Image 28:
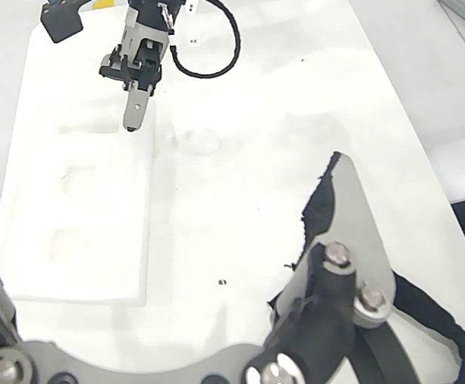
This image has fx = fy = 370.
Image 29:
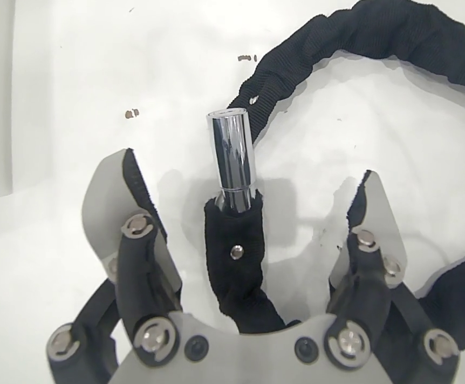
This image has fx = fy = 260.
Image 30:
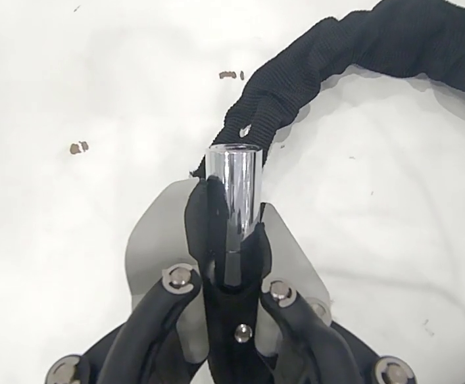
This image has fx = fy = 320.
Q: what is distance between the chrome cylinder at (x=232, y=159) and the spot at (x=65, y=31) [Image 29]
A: 174 mm
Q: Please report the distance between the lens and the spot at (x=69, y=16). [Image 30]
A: 166 mm
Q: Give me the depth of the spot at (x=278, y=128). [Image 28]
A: 551 mm
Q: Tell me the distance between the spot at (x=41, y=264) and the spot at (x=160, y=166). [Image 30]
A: 72 mm
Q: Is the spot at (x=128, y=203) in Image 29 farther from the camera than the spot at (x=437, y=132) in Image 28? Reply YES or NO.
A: NO
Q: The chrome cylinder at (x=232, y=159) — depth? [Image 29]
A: 108 mm
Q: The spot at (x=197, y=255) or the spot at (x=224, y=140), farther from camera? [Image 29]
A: the spot at (x=197, y=255)
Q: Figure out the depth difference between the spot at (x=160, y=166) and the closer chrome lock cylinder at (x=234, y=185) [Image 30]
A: 43 mm
